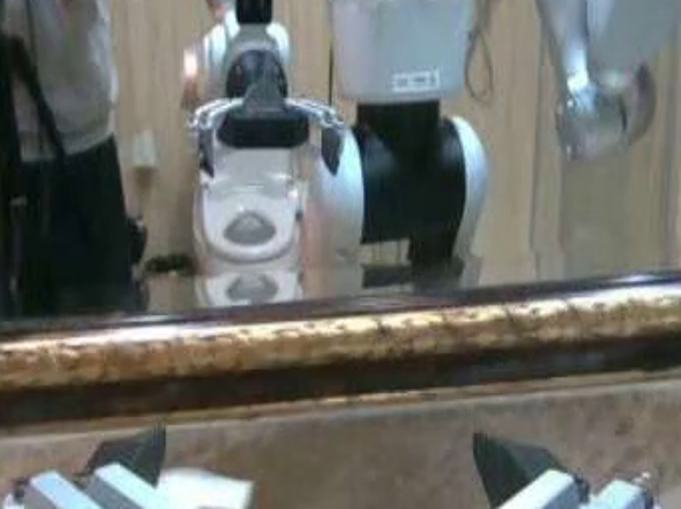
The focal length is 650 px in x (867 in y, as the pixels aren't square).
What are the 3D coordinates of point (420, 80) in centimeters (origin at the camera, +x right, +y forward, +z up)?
(6.1, 51.6, 10.4)

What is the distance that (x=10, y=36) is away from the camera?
0.98 metres

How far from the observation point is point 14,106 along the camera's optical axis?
103.3 cm

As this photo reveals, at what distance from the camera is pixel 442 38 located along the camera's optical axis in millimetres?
511

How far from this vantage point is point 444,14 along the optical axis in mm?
506

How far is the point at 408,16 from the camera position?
501 millimetres

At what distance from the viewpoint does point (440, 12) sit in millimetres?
504

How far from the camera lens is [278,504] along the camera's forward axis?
315 millimetres

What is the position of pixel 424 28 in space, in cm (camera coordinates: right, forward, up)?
(6.3, 50.5, 13.2)

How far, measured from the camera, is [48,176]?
3.540ft

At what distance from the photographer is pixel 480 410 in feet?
1.07
